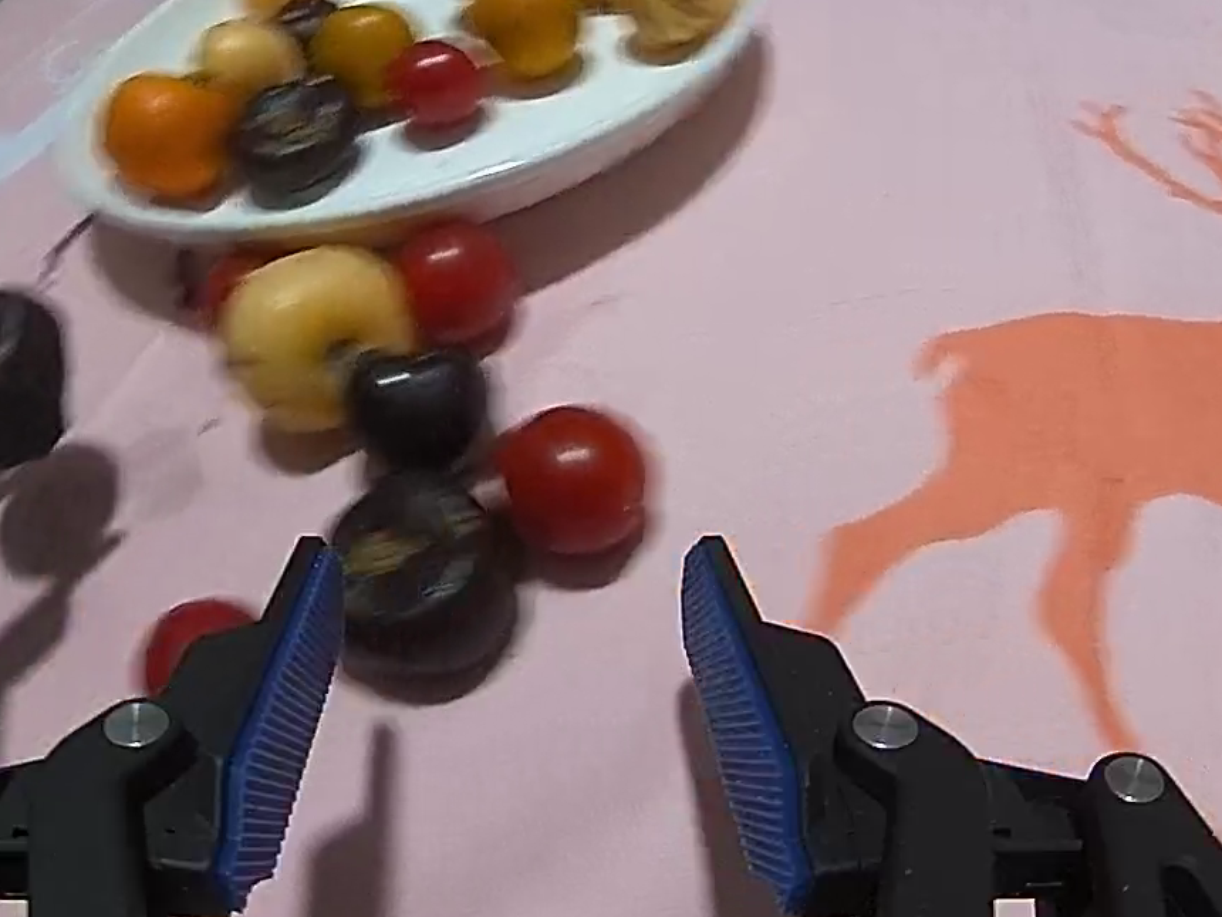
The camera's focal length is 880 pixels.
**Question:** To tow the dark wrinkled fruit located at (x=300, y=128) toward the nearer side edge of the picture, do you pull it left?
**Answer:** yes

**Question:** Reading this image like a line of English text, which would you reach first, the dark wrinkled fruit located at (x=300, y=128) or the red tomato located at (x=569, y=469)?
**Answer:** the dark wrinkled fruit

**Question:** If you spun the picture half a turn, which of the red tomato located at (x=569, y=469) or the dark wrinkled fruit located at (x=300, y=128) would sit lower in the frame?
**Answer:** the dark wrinkled fruit

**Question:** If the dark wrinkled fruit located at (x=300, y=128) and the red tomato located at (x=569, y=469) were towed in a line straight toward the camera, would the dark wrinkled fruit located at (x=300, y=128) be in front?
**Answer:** no

